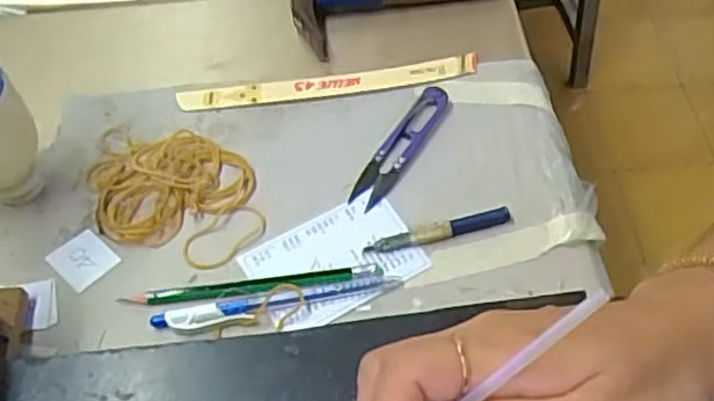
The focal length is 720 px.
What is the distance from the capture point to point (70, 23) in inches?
21.40

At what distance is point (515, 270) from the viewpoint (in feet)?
1.352

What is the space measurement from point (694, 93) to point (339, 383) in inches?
54.29

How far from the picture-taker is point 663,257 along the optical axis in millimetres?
1244

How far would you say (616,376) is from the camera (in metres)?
0.228

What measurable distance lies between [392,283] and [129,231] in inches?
6.23

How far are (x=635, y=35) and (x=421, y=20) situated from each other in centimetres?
118.7

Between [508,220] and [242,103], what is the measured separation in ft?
0.632

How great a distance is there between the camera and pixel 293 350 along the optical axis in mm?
340

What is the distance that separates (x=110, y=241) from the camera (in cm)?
42.8

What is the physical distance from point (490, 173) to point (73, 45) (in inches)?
12.53

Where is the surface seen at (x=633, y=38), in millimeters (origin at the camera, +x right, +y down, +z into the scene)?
(596, -349, 1548)

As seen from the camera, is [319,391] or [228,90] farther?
[228,90]

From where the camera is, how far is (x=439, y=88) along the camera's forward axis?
1.582 feet

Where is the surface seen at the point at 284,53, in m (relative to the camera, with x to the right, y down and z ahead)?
(-0.051, -0.104, 0.509)

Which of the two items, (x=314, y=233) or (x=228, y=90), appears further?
(x=228, y=90)

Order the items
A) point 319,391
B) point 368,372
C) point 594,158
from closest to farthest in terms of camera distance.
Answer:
point 368,372 → point 319,391 → point 594,158

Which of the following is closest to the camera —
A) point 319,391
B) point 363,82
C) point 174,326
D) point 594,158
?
point 319,391

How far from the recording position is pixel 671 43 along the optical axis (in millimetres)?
1538

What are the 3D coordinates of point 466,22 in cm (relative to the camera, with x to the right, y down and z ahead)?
(8.2, -13.2, 53.4)

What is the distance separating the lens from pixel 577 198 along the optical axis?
43.3cm

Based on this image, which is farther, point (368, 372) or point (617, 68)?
point (617, 68)

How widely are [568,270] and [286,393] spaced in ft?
0.591
